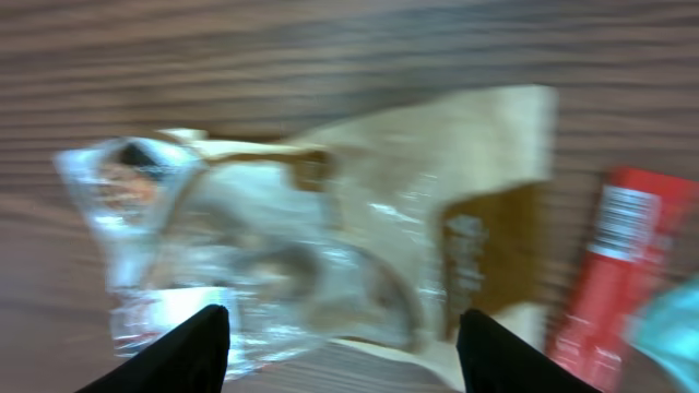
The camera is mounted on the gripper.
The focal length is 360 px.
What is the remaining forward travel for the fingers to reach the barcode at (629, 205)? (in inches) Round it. 3 inches.
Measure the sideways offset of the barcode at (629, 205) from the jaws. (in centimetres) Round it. 14 centimetres to the right.
